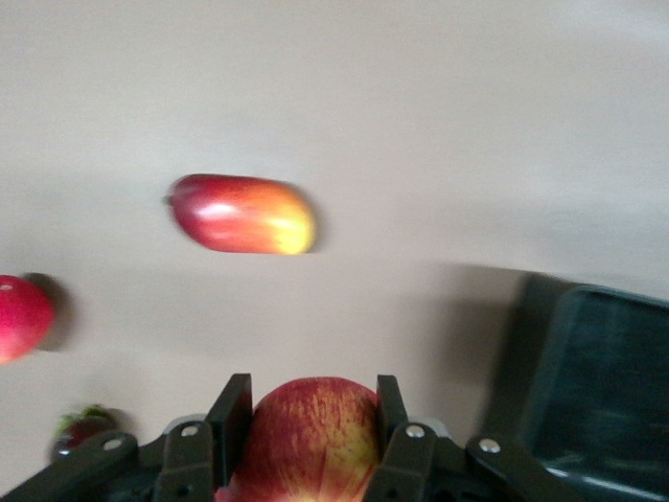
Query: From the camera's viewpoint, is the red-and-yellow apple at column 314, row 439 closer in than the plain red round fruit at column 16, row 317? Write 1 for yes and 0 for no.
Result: 1
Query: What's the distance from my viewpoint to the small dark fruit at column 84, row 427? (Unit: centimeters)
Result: ~38.2 centimeters.
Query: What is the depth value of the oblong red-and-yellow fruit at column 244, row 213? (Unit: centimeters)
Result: ~31.6 centimeters.
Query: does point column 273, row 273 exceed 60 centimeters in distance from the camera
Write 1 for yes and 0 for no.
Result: 0
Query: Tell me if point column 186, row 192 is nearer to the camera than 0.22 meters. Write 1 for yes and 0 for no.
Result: 0
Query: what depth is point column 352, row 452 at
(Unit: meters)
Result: ~0.126 meters.
